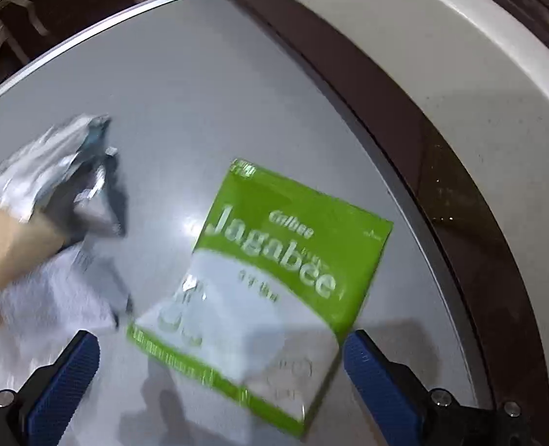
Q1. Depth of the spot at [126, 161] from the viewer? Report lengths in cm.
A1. Roughly 18.2 centimetres

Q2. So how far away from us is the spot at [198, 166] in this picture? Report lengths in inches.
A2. Roughly 6.9 inches

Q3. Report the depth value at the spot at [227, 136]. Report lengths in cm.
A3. Roughly 18.4 centimetres

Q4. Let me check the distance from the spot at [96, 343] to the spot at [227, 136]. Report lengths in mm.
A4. Roughly 141 millimetres

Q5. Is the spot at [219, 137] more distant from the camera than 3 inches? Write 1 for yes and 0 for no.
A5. 1

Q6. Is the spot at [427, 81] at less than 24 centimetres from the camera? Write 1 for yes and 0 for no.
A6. 1

